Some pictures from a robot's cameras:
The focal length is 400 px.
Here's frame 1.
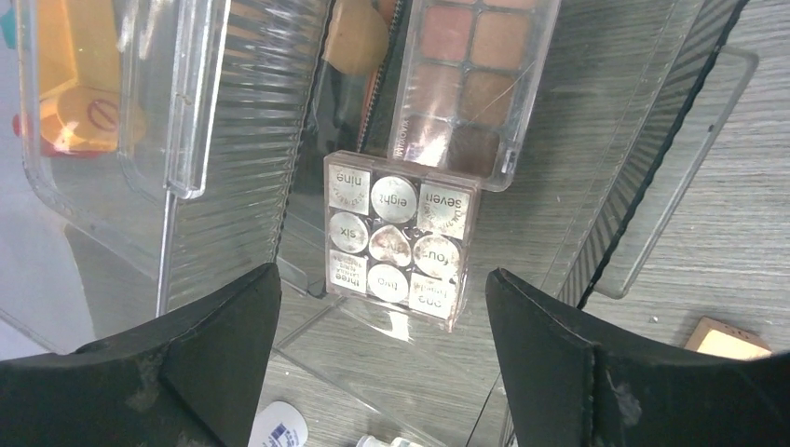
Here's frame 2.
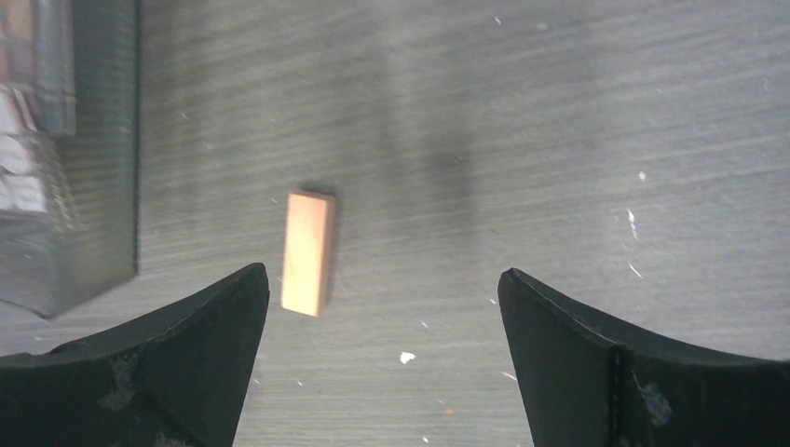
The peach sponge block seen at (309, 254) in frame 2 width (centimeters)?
Around 3 centimeters.
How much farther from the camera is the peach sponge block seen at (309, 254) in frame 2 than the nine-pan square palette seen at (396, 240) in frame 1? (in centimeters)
7 centimeters.
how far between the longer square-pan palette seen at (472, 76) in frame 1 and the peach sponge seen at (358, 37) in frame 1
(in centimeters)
Around 6 centimeters.
